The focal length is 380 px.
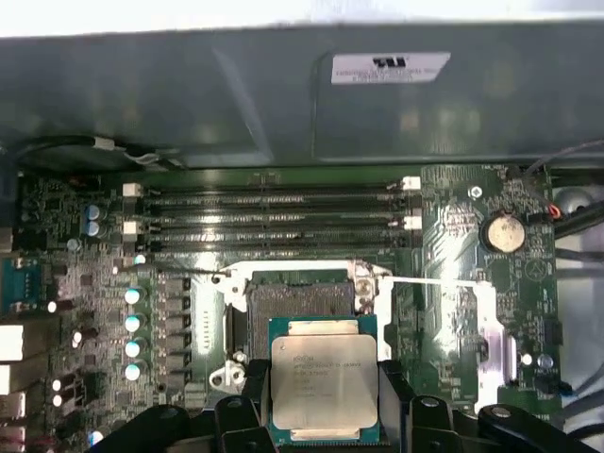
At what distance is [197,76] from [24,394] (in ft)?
0.644

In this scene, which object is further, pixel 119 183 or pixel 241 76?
pixel 119 183

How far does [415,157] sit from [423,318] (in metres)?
0.089

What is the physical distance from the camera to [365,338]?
0.154 metres

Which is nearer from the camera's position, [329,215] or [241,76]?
[241,76]

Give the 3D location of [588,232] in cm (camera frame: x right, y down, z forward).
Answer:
(17.5, 0.1, 22.4)

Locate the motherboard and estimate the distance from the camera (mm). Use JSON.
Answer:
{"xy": [454, 235], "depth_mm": 209}

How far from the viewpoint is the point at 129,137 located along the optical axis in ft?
0.542

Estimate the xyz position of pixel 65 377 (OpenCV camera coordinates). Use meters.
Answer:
(-0.129, 0.080, 0.204)

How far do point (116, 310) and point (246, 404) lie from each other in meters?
0.133

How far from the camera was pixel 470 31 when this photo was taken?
0.274ft

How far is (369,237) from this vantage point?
0.207 m

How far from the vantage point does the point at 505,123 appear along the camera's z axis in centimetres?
15.0

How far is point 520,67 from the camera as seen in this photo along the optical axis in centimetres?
10.1

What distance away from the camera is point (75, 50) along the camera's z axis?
7.3cm

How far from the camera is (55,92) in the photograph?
0.109m

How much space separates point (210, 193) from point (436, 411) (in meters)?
0.156

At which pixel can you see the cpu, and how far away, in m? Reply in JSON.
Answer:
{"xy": [325, 386], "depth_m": 0.152}

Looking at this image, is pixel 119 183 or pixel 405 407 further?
pixel 119 183
